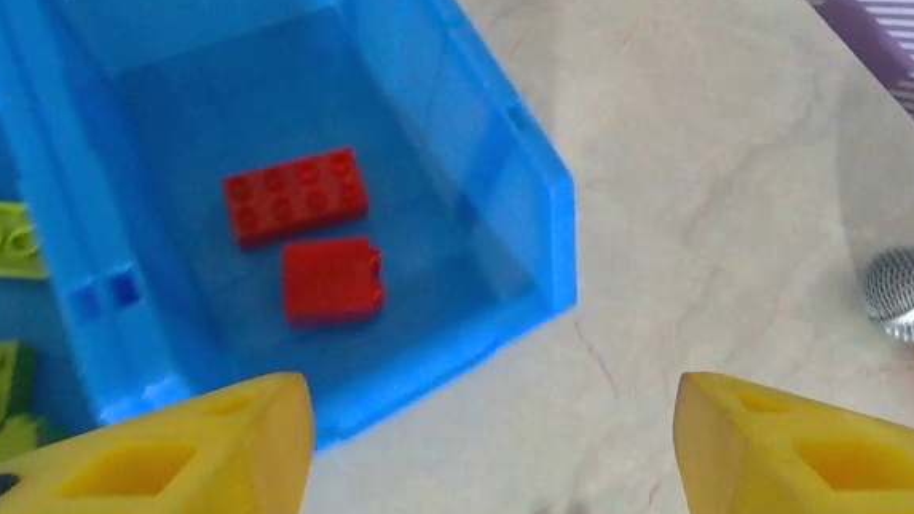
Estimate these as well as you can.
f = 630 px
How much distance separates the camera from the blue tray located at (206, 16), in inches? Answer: 13.1
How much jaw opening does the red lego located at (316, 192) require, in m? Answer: 0.034
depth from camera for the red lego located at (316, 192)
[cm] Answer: 30.2
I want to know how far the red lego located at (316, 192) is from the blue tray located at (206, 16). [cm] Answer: 11.8
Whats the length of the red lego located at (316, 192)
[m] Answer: 0.063
